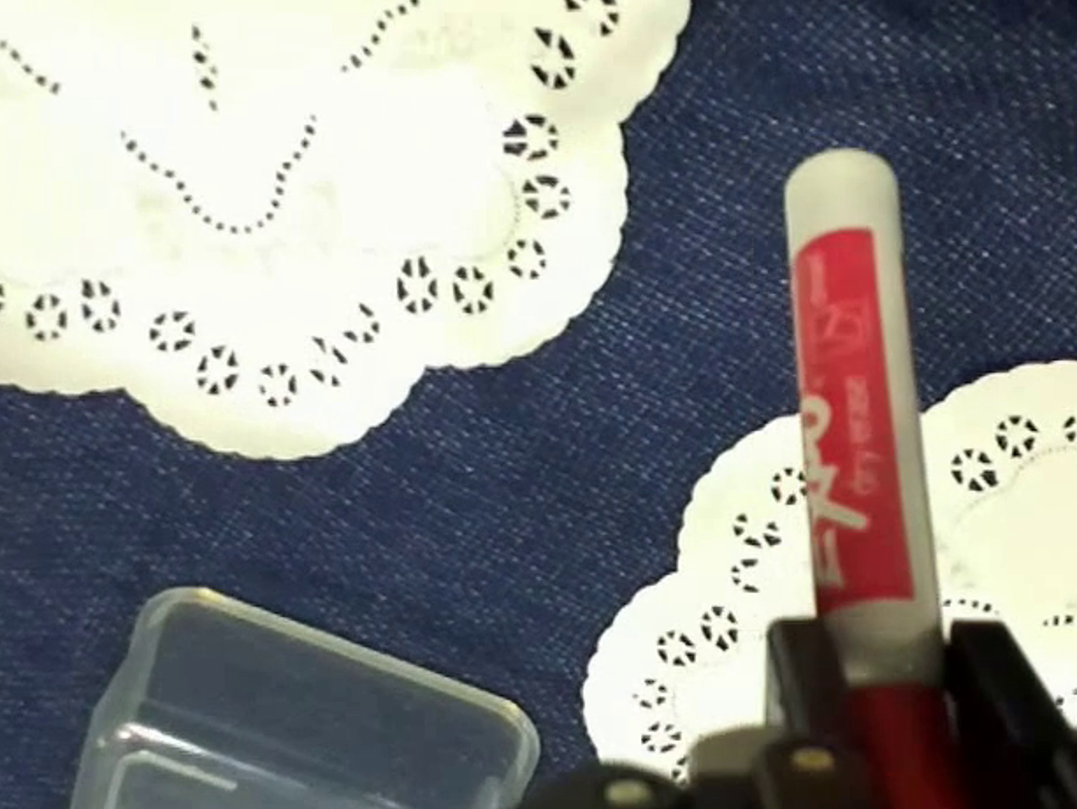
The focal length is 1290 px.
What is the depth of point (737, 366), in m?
0.350
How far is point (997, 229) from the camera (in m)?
0.328
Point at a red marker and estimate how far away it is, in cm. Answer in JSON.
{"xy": [872, 549], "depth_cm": 17.5}
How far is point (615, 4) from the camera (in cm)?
30.6
